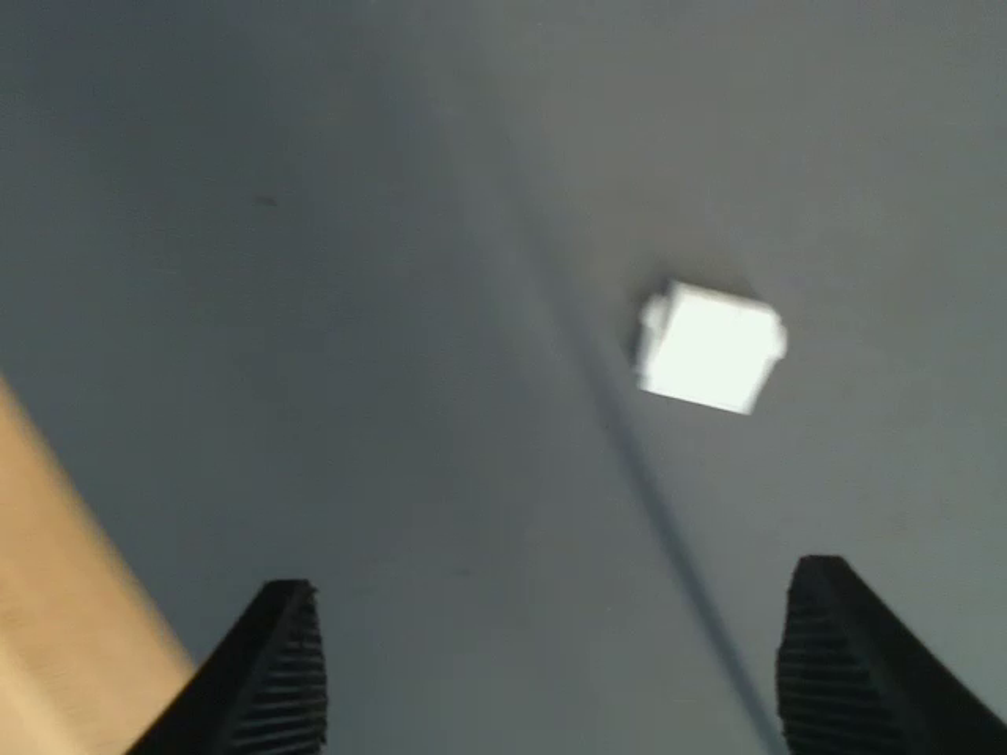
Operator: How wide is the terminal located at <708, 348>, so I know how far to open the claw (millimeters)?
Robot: Approximately 35mm.
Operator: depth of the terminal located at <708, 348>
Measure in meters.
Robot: Approximately 0.217m.
